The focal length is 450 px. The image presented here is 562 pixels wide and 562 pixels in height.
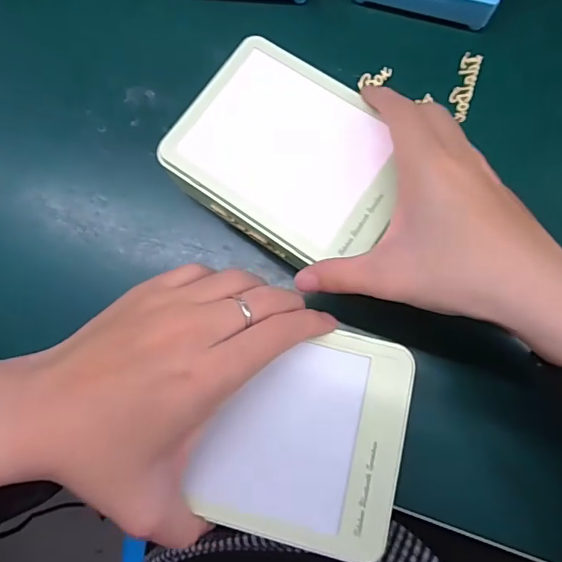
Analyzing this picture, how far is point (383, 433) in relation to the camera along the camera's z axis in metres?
0.235

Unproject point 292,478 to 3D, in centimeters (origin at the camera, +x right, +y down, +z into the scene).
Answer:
(0.5, 9.5, 23.3)

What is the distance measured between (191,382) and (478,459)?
187 mm

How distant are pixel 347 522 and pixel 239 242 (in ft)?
0.559

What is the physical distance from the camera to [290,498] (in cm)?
23.2

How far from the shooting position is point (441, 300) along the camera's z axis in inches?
8.23

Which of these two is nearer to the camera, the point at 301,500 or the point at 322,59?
the point at 301,500

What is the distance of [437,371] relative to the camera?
0.294 meters

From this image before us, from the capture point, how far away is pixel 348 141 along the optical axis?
0.859 feet

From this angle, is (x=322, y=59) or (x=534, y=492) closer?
(x=534, y=492)

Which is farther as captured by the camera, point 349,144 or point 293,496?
point 349,144

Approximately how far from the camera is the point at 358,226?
0.824 feet

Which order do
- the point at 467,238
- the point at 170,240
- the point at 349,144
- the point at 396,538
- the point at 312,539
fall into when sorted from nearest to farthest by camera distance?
the point at 467,238
the point at 312,539
the point at 349,144
the point at 170,240
the point at 396,538

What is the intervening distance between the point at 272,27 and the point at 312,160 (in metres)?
0.151

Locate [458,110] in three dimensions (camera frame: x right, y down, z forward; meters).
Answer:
(0.126, -0.122, 0.314)

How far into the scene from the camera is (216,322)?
0.214 meters

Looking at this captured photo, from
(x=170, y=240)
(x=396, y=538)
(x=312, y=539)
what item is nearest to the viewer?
(x=312, y=539)

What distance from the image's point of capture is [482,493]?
28.4 centimetres

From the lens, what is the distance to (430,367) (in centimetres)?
29.6

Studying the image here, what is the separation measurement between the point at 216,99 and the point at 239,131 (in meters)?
0.025

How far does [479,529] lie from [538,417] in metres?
0.078

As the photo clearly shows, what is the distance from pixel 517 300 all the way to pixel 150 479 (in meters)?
0.174

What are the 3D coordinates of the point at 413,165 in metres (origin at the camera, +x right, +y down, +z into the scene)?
(0.065, -0.057, 0.219)
